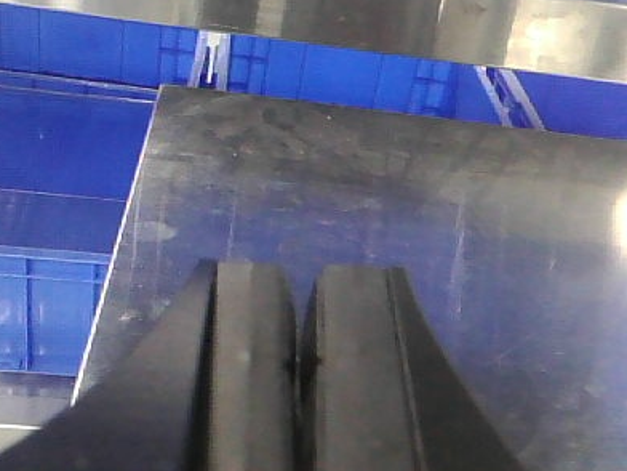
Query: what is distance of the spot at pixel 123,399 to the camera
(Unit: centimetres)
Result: Around 8.5 cm.
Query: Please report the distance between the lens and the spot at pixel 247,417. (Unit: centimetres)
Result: Around 9.1 cm.
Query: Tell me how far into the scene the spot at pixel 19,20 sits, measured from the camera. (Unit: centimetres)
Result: Around 124.5 cm.
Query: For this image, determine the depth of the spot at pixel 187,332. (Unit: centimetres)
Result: Around 9.9 cm.
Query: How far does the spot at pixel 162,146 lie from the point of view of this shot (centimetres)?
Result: Around 50.3 cm.
